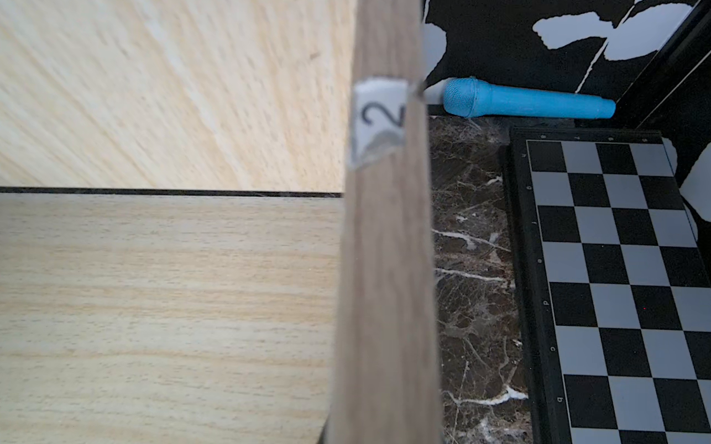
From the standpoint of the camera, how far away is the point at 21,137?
125mm

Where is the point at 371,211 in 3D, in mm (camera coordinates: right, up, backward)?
(3, 2, -64)

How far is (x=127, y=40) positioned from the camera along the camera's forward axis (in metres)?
0.090

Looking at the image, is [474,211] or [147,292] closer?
[147,292]

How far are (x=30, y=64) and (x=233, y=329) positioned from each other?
0.108 meters

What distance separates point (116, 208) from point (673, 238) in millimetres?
481

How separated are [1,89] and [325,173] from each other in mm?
93

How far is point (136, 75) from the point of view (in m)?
0.099

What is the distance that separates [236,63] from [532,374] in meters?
0.378

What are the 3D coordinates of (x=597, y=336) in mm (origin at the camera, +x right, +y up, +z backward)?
(227, -99, -340)

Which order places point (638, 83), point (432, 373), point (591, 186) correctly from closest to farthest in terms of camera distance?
1. point (432, 373)
2. point (591, 186)
3. point (638, 83)

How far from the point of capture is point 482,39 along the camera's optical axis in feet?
1.364

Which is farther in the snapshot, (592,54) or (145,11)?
(592,54)

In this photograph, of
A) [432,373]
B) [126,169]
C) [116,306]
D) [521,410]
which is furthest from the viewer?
[521,410]

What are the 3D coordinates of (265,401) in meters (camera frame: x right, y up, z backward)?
(-0.035, -0.066, -0.154)

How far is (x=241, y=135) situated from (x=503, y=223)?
37.6 centimetres

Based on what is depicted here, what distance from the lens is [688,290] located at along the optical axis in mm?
349

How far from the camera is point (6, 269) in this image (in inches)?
6.78

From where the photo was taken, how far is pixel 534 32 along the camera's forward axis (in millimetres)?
402

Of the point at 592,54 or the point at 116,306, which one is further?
the point at 592,54

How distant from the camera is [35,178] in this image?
0.501 ft

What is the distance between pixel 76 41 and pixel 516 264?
0.406 m

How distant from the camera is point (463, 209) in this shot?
0.439 metres
